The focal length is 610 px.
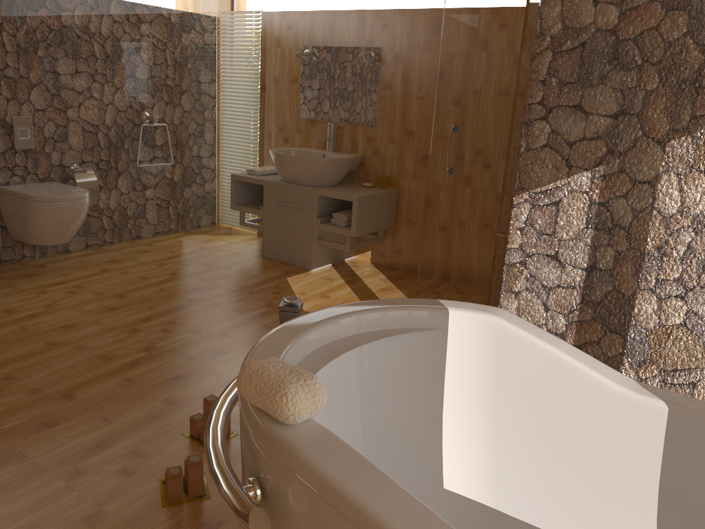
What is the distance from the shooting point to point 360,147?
4.40 metres

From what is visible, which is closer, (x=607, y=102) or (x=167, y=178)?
(x=607, y=102)

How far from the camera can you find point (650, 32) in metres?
2.14

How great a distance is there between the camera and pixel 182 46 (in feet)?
15.3

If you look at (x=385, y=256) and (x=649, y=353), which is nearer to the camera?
(x=649, y=353)

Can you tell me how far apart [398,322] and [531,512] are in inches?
23.2

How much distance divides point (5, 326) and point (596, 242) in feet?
9.03

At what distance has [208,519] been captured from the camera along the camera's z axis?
1.78m

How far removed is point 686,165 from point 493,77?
1300 millimetres

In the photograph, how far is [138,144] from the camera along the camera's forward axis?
179 inches

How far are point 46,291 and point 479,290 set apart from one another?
2.49 meters

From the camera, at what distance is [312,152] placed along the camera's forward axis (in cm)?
447

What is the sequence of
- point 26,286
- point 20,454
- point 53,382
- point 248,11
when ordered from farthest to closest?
point 248,11
point 26,286
point 53,382
point 20,454

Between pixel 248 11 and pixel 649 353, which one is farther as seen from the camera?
pixel 248 11

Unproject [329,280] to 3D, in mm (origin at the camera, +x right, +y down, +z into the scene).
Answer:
(-153, 107, 4039)

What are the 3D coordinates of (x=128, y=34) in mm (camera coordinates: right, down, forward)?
(-1573, -1617, 4287)

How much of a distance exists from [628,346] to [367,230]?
2.02 meters

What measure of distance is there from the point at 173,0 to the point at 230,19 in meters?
0.50

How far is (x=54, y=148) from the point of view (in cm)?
402

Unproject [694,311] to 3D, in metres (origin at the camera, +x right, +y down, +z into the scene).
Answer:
(1.25, 0.17, 2.23)

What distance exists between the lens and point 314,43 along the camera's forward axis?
4.44 metres

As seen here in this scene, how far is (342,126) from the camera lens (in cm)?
445

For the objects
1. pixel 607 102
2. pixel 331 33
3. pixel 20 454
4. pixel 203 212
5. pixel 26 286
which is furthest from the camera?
pixel 203 212
